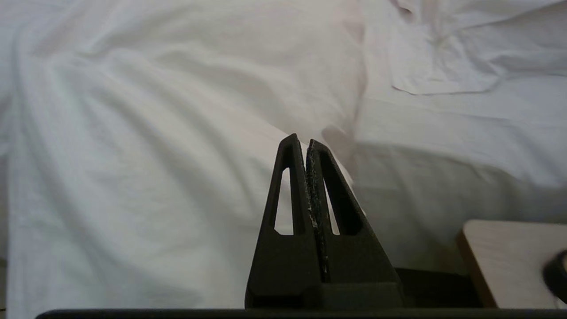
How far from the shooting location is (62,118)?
24.4cm

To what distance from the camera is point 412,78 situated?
35.5 centimetres

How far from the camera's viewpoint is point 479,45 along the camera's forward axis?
35.3 cm

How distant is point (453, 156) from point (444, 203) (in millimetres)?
58

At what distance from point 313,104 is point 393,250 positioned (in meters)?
0.277

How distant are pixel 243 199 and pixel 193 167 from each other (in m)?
0.047

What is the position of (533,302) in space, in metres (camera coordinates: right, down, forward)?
(0.217, 0.123, 0.250)

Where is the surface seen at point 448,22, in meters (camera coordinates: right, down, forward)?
(0.228, -0.192, 0.397)

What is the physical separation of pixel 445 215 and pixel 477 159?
77 millimetres

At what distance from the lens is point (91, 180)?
238 millimetres

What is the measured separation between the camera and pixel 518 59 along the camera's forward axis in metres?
0.341

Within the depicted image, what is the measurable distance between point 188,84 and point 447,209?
1.029ft

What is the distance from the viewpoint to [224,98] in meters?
0.250

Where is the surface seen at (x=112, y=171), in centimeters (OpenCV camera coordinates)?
(-14.1, 0.9, 23.4)

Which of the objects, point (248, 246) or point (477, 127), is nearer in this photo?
point (248, 246)

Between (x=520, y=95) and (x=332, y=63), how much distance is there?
245 millimetres

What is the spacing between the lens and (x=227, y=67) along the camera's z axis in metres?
0.259

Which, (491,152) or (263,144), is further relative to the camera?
(491,152)

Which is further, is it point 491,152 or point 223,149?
point 491,152

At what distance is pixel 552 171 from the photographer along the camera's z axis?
317 mm

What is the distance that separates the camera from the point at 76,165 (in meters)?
0.240
